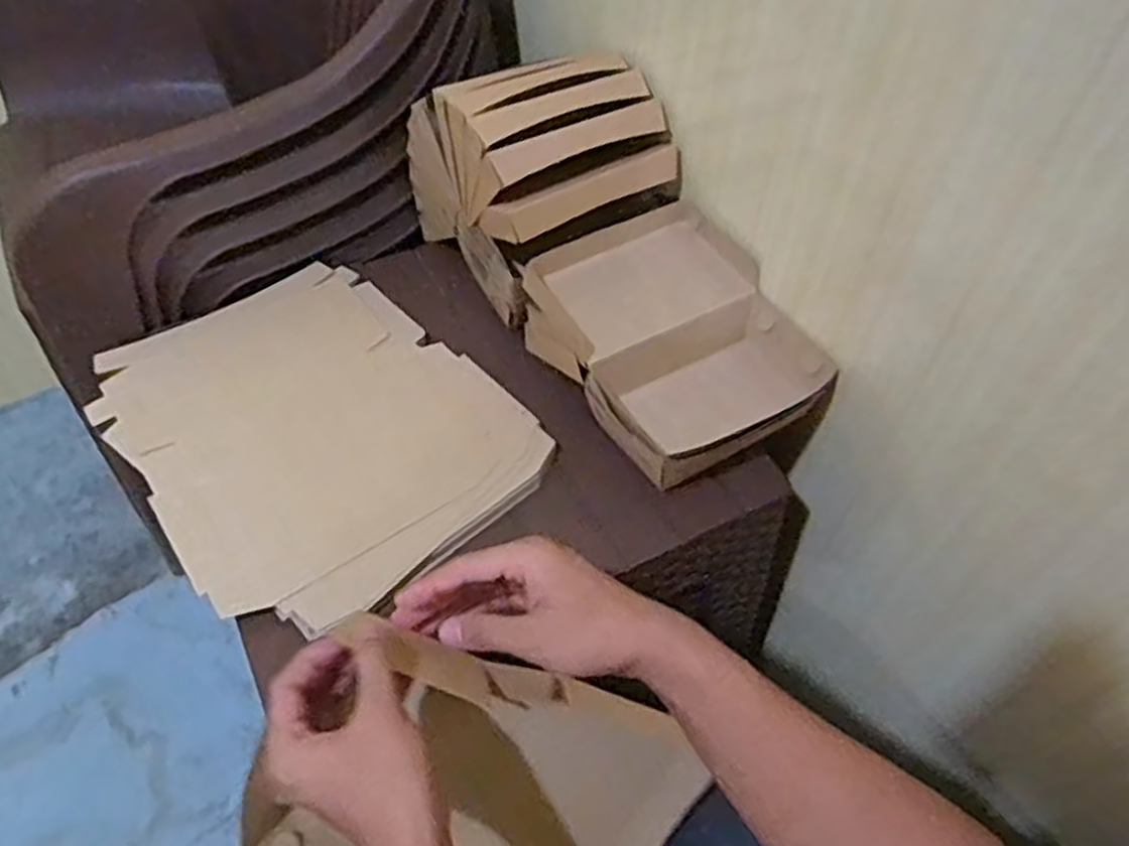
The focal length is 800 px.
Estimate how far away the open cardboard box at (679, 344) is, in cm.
71.4
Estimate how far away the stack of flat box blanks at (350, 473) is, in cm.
70.2
